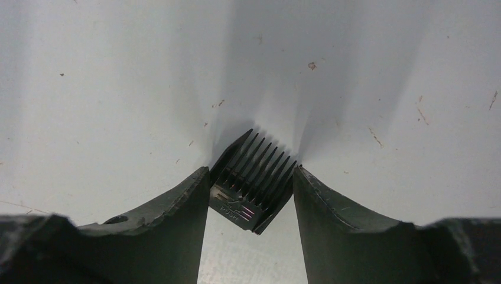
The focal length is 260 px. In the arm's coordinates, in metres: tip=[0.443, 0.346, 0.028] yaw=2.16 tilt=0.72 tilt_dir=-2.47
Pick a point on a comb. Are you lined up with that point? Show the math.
Comb: at (251, 171)
Spot straight below the gripper: (251, 172)
Offset right in the picture ≈ 0.000 m
Offset up in the picture ≈ 0.000 m
Picture right, in the arm's axes = (cos(yaw), sin(yaw)) = (cos(2.16), sin(2.16)) = (-0.556, 0.831)
Picture up, in the arm's axes = (-sin(yaw), cos(yaw)) = (-0.831, -0.556)
Move = offset right × picture right + offset up × picture up = 0.000 × (-0.556, 0.831) + 0.000 × (-0.831, -0.556) = (0.000, 0.000) m
New position = tip + move = (0.443, 0.346) + (0.000, 0.000) = (0.443, 0.346) m
Distance to move = √(0.000² + 0.000²) = 0.000 m
Lined up (within 0.02 m)? 0.000 < 0.02, so yes
